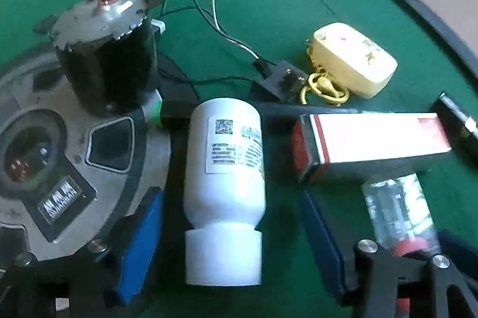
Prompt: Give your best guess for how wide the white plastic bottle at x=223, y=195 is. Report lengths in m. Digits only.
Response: 0.032

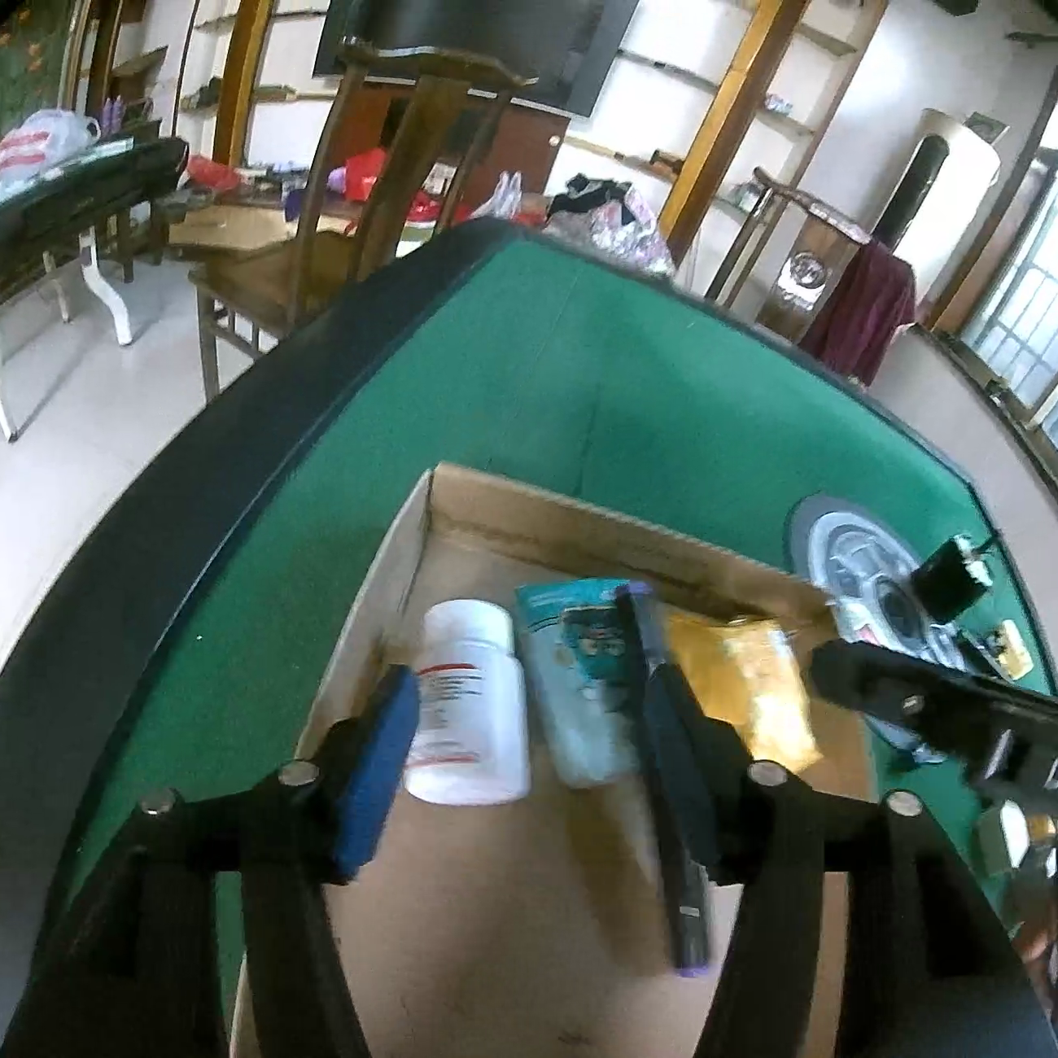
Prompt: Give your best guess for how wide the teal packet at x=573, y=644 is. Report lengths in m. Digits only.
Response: 0.029

